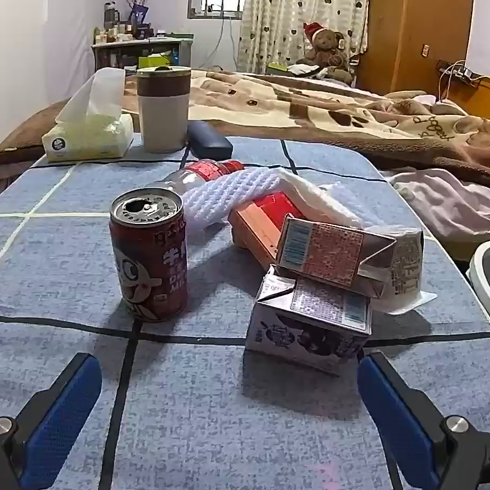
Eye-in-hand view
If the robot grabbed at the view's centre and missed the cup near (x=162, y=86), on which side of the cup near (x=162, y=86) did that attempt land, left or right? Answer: right
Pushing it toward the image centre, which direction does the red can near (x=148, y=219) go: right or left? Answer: right
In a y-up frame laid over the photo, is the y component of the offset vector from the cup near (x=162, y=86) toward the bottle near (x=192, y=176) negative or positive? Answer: negative
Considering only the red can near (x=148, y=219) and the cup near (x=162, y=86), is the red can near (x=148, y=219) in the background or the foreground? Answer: the foreground
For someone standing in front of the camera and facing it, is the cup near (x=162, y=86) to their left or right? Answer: right
